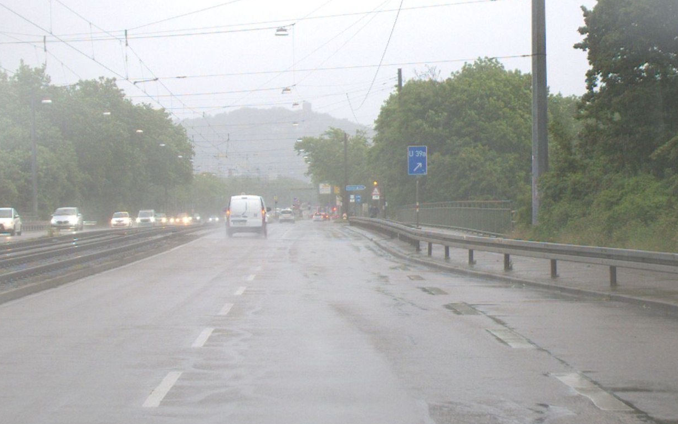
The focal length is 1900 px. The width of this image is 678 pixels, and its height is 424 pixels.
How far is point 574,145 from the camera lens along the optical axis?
183ft

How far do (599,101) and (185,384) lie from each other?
35.8m

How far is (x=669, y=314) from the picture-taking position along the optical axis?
26.8m

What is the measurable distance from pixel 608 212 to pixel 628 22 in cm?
654

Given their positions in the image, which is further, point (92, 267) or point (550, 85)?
point (550, 85)

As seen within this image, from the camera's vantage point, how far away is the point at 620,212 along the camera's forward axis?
1920 inches

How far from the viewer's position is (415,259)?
6060 cm

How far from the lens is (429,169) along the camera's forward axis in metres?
60.5

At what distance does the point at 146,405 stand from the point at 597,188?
41765 mm

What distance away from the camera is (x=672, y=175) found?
47.6 metres

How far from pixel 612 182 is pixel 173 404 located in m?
41.6

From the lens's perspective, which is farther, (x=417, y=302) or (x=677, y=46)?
(x=417, y=302)

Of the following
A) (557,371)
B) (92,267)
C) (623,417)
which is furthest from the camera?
(92,267)

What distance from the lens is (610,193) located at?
5380cm

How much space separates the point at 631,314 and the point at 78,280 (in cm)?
1241

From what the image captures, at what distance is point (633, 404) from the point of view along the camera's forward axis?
14860mm

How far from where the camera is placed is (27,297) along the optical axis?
2947cm

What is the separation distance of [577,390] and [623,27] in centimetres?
3460

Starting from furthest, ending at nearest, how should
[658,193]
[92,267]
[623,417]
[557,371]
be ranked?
1. [658,193]
2. [92,267]
3. [557,371]
4. [623,417]

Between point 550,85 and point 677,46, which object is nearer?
point 677,46

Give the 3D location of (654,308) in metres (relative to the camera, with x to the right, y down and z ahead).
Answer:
(4.70, 1.43, 28.32)

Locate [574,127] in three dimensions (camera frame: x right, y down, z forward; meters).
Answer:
(7.05, -2.50, 56.92)

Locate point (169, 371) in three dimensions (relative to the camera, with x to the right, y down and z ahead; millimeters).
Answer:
(-1551, 1459, 17436)
